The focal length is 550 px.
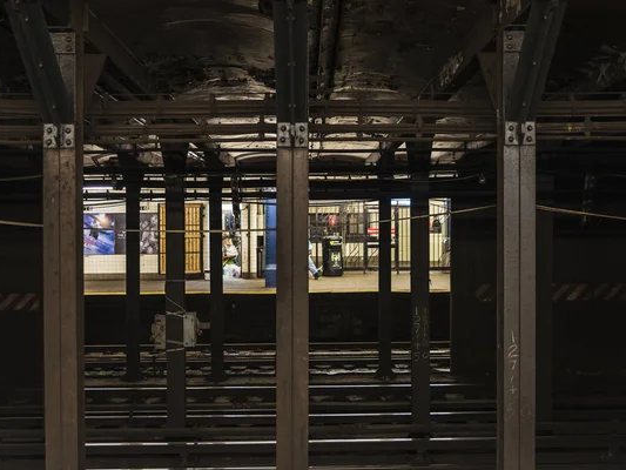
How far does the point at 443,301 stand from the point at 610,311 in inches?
139

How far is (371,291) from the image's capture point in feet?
34.8

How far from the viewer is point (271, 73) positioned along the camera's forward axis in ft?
15.1

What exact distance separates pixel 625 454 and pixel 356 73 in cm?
423

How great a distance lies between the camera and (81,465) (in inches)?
117

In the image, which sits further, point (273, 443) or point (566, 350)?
point (566, 350)

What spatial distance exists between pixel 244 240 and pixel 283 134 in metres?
14.2

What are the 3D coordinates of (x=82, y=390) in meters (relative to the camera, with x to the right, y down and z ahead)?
(-1.24, 0.84, 2.98)

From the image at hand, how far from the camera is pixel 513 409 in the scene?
298cm

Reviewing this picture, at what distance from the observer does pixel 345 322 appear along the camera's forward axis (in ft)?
34.3

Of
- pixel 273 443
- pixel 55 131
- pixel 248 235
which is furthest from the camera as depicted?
pixel 248 235

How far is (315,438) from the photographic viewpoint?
5465 mm

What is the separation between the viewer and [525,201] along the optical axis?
2969 millimetres

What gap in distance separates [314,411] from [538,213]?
3.30m

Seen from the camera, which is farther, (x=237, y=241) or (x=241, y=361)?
(x=237, y=241)

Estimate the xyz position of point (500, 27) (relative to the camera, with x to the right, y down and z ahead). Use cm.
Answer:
(102, -113, 299)

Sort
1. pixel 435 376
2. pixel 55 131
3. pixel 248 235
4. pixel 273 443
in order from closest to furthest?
pixel 55 131
pixel 273 443
pixel 435 376
pixel 248 235

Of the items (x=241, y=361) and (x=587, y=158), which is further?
(x=241, y=361)

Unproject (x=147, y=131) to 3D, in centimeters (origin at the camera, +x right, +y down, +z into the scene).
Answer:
(-93, -59, 313)

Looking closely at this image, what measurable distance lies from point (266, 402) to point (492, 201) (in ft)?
12.0

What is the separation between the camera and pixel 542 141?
222 inches

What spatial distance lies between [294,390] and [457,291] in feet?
17.8

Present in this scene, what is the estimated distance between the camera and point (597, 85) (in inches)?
176
